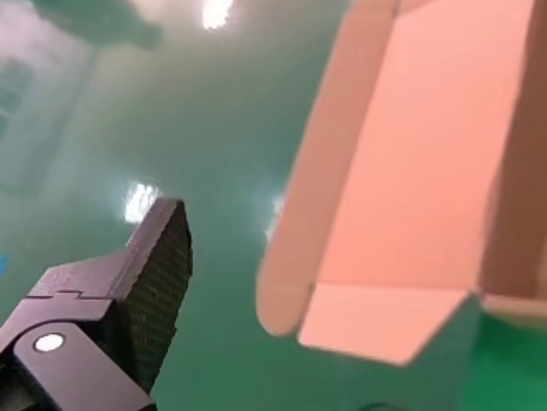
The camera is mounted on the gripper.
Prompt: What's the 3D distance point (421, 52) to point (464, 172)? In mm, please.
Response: 116 millimetres.

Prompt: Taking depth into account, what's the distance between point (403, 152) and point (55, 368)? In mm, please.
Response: 403 millimetres.

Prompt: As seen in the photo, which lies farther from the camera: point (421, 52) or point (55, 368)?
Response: Point (421, 52).

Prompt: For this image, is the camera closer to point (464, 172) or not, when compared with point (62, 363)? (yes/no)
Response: No.

